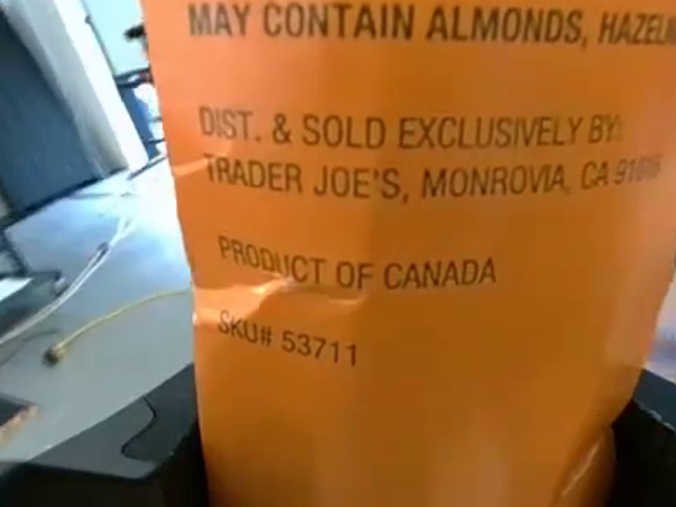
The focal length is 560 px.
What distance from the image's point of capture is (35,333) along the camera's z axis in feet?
9.310

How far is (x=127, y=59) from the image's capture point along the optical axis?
12.785 feet

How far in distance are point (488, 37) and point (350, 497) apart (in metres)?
0.051

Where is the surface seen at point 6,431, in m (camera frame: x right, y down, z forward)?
(-1.264, 0.678, 2.135)

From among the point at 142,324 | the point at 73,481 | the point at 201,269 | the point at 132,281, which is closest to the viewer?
the point at 73,481

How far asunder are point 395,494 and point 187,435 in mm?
25

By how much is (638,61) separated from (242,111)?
3.9cm

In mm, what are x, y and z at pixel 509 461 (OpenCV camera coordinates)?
(20, 24, 64)

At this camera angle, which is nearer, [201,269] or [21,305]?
[201,269]

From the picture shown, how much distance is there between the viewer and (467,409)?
0.201 ft

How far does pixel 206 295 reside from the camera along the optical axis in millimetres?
64

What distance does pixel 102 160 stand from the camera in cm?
416.4

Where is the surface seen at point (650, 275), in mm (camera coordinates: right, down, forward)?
(38, 3, 66)

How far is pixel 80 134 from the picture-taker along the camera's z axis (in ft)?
13.392

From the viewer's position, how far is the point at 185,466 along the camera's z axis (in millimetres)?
64

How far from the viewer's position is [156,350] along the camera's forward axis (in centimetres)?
233.0

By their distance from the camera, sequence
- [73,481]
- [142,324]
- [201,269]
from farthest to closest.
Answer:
[142,324] → [201,269] → [73,481]

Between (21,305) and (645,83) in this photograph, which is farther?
(21,305)

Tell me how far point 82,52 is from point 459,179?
4.357m

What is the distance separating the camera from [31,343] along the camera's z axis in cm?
275.4

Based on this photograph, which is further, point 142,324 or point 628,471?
point 142,324

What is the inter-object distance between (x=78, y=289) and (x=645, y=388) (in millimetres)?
3389

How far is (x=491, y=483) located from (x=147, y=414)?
0.139ft
